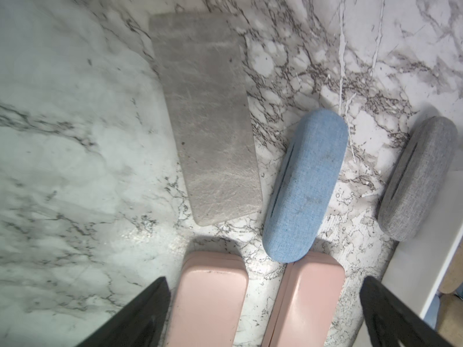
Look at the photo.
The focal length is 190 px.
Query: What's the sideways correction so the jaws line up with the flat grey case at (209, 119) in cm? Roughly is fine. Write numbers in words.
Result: Four centimetres left
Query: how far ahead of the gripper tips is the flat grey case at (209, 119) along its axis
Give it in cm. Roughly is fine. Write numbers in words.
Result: Ten centimetres
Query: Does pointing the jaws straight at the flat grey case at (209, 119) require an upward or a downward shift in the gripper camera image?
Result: Up
